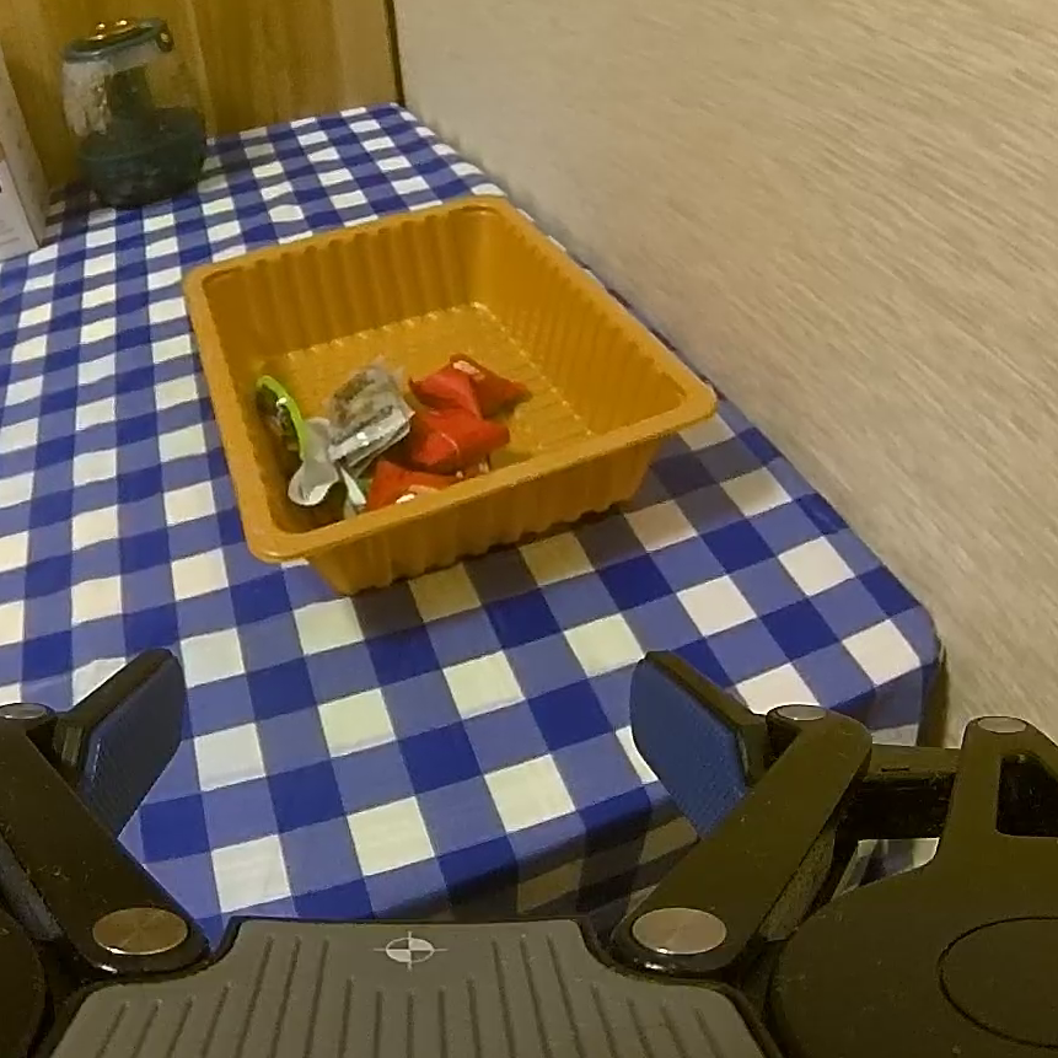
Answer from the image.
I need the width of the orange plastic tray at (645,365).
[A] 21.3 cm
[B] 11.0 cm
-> [A] 21.3 cm
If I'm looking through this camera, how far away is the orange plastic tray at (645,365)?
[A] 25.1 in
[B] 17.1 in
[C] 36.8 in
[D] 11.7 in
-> [B] 17.1 in
